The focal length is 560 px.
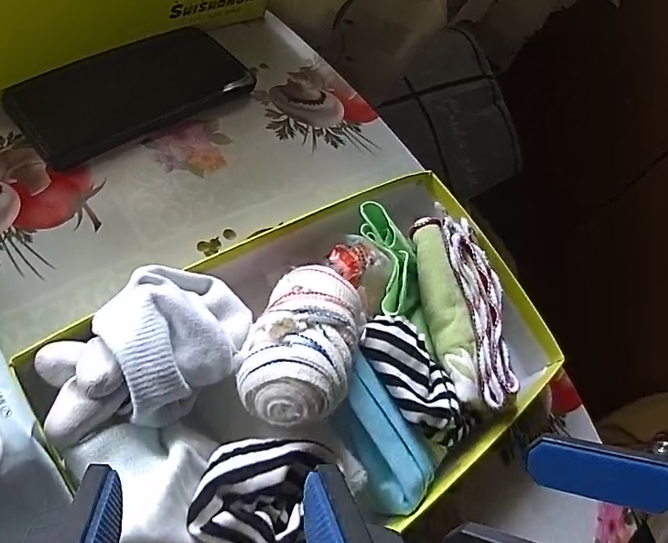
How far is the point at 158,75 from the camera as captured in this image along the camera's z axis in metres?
0.351

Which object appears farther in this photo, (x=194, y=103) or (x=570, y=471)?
(x=194, y=103)

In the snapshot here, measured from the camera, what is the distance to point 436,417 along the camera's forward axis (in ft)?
0.867

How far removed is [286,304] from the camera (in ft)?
0.768

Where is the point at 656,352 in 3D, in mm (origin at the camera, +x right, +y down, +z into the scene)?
(635, 132, 956)

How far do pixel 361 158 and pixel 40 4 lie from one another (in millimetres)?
238

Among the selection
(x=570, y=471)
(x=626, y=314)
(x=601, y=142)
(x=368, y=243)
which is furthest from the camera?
(x=626, y=314)

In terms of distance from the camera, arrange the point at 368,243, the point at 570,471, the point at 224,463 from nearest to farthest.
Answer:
the point at 570,471
the point at 224,463
the point at 368,243

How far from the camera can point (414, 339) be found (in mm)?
286

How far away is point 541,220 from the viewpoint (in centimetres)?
104.4

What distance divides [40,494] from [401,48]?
1.618 feet

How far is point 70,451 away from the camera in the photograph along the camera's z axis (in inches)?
7.30

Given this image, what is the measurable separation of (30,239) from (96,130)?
0.272 ft

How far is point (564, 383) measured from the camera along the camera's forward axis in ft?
1.224

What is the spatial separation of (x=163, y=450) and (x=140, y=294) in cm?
6.3

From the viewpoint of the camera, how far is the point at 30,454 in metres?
0.165

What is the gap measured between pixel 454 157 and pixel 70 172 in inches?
21.74

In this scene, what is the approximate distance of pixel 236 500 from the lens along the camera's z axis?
7.70 inches

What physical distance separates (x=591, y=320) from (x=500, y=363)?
86.9cm

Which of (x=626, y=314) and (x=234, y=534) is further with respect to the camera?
(x=626, y=314)

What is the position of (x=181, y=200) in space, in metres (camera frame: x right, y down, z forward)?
(-0.087, -0.043, 0.318)

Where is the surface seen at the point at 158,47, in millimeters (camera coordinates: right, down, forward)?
(-117, -163, 366)

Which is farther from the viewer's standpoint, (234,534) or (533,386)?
(533,386)
